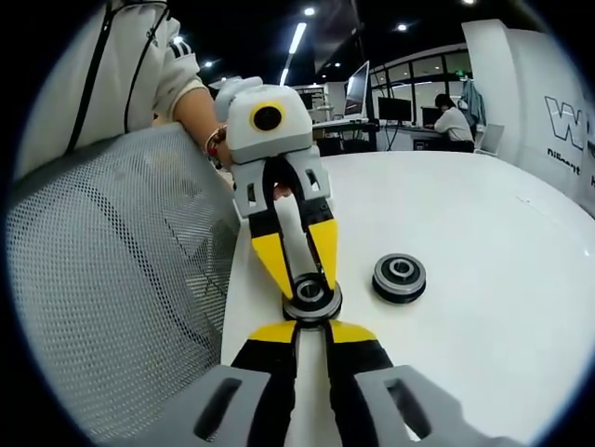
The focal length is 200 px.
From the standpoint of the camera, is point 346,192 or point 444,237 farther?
point 346,192

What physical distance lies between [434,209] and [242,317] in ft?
0.912

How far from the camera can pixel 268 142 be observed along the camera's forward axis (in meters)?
0.156

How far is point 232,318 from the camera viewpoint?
137 millimetres

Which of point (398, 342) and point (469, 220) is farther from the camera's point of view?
point (469, 220)

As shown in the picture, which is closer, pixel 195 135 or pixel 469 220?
pixel 469 220

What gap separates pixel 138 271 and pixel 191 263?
0.064 metres

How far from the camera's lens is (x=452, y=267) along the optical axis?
0.146m

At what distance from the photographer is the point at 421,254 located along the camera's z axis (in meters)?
0.171

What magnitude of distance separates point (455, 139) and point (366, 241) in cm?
211.0

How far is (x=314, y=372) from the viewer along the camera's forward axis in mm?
96

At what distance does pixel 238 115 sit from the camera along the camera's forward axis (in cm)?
13.0

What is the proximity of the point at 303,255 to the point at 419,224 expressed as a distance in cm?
14.7

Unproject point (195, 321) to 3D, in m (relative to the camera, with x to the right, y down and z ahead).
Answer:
(-0.097, 0.081, 0.139)

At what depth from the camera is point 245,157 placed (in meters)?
0.164

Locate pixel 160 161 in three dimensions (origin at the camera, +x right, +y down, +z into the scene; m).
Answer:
(-0.177, -0.082, 0.180)

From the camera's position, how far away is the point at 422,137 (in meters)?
1.661

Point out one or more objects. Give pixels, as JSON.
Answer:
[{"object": "rubber ring", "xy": [311, 315]}]
